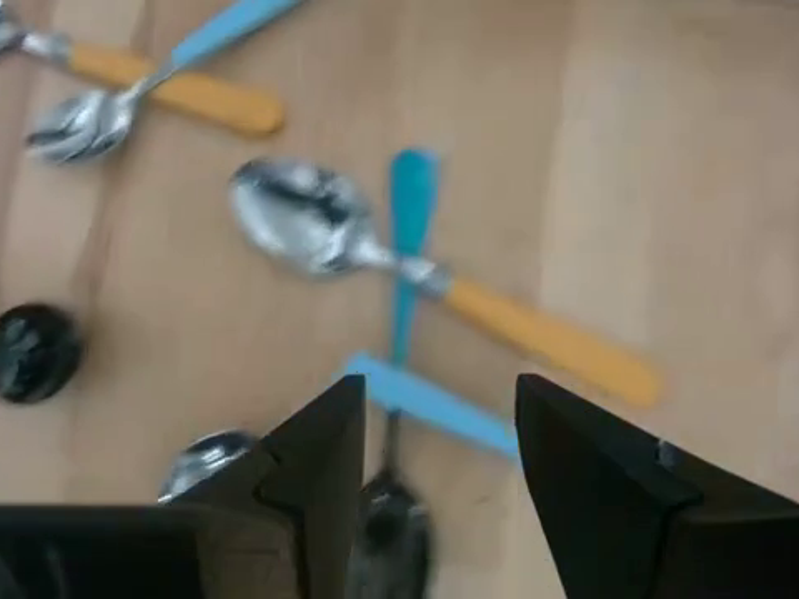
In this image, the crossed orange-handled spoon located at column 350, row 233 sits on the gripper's left.
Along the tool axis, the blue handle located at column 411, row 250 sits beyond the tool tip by 5.0 in.
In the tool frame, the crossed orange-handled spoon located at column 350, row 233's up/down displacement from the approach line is 0.2 in up.
